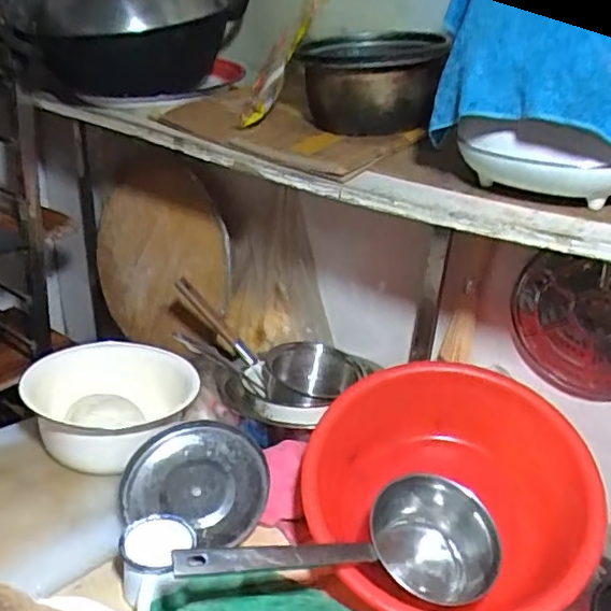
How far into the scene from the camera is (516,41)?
55.7cm

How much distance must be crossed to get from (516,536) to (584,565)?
159 mm

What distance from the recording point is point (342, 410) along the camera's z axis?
2.799ft

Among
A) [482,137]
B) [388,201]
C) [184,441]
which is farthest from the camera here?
[184,441]

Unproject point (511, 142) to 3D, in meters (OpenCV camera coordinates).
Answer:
(0.208, -0.164, 0.621)

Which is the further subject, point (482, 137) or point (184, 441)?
point (184, 441)

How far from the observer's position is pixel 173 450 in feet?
3.018

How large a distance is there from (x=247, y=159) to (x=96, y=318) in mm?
1117

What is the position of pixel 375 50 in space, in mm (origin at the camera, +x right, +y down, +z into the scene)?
(104, -377, 909)

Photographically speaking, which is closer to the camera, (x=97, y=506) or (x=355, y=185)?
(x=355, y=185)

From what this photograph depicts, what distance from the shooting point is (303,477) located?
0.869 m

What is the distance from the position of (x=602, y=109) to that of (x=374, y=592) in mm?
544

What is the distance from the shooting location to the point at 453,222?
690mm

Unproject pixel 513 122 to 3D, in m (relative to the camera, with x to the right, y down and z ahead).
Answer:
(0.201, -0.177, 0.594)

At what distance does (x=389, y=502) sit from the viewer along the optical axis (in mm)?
812

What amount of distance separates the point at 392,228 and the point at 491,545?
50.1 cm

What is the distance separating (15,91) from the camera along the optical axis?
1.184 meters

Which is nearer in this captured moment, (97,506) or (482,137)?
(482,137)

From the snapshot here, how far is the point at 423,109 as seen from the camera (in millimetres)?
795

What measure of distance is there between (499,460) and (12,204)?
3.675ft

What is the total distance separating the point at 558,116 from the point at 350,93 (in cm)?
30.3

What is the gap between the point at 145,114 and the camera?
40.43 inches

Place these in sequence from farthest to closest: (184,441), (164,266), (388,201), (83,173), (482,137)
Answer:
(83,173) → (164,266) → (184,441) → (388,201) → (482,137)
